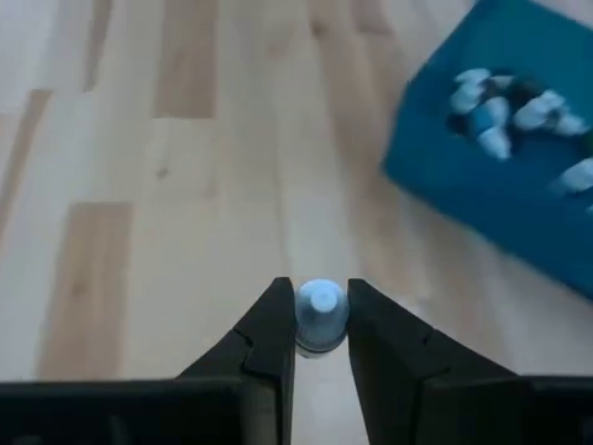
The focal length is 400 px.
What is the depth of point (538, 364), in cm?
23.2
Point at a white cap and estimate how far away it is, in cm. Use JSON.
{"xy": [321, 298], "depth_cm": 9.7}
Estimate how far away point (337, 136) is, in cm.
30.7
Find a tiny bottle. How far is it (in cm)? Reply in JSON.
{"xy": [580, 178], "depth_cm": 26.6}
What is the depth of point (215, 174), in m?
0.28
